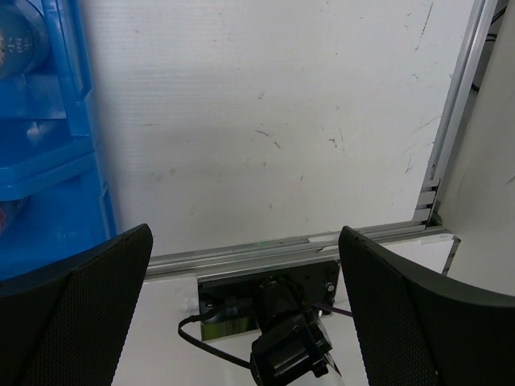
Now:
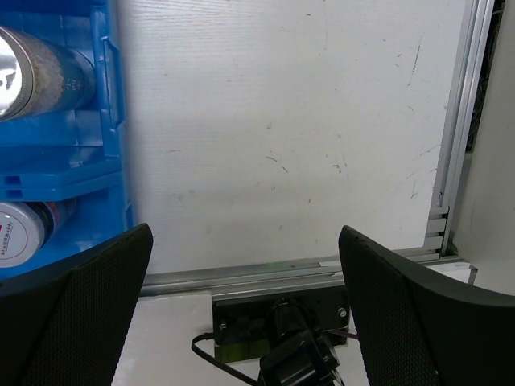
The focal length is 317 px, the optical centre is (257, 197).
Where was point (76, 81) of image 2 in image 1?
[22, 40]
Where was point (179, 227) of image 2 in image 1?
[161, 209]
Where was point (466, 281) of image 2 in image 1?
[448, 251]
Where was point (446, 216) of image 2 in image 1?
[436, 189]
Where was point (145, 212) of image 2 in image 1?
[121, 194]
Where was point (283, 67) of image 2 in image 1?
[279, 25]
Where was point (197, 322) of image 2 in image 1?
[182, 304]
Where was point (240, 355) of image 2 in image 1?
[225, 331]
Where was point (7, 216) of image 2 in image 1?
out of view
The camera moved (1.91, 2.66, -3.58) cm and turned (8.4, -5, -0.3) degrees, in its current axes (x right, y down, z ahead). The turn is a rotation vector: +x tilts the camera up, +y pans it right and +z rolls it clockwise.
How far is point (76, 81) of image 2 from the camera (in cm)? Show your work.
Same point in image 1: (22, 40)
Lens distortion: small
With the camera's turn undone = (22, 40) rotated by (-8.4, 5, 0.3) degrees = (74, 100)
Parallax in y = 100 - 81 = 19 px
Pixels from centre = 100 - 197 = -97 px
Depth = (focal length × move down - pixels from centre × move ahead) / parallax = (317 × 2.66 - (-97) × (-3.58)) / 19 = (843.22 - 347.26) / 19 = 495.96 / 19 = 26.1 cm
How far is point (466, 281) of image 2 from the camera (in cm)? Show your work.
Same point in image 1: (448, 251)
Lens distortion: small
With the camera's turn undone = (448, 251) rotated by (-8.4, 5, 0.3) degrees = (496, 307)
Parallax in x = 496 - 466 = 30 px
Pixels from centre = 496 - 257 = 239 px
Depth = (focal length × move right - pixels from centre × move ahead) / parallax = (317 × 1.91 - 239 × (-3.58)) / 30 = (605.47 - (-855.62)) / 30 = 1461.09 / 30 = 48.7 cm
